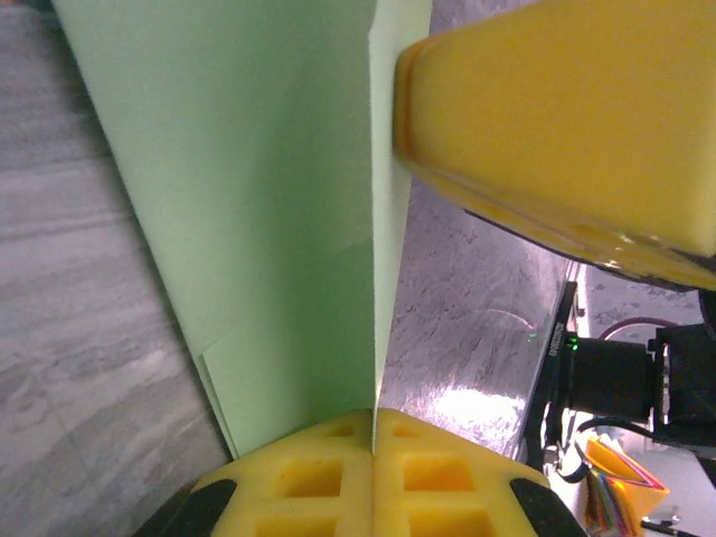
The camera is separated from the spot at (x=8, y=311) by 0.047 metres.
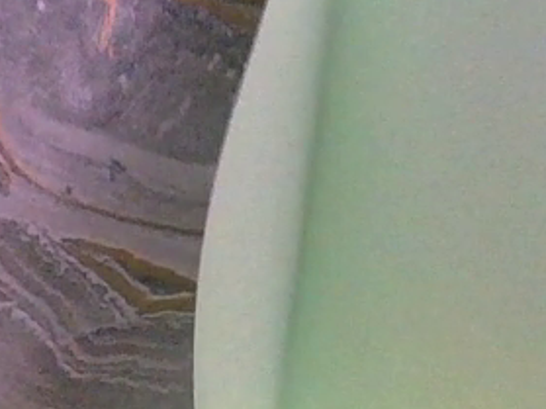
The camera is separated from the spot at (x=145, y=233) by 0.101 metres.
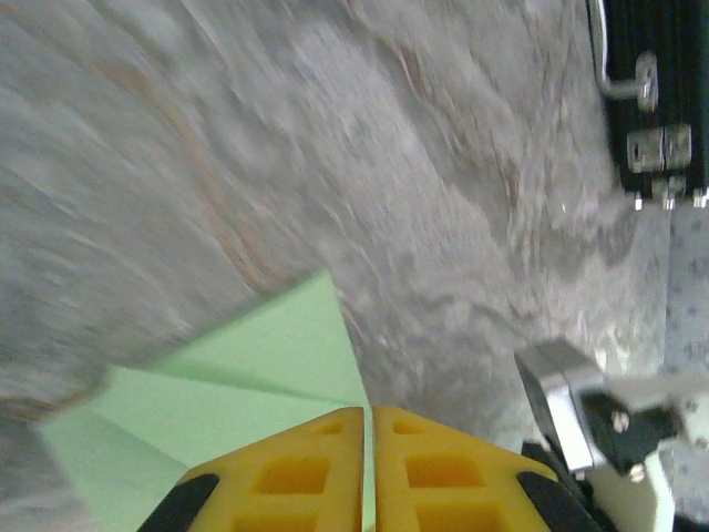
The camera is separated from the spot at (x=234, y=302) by 0.141 metres.
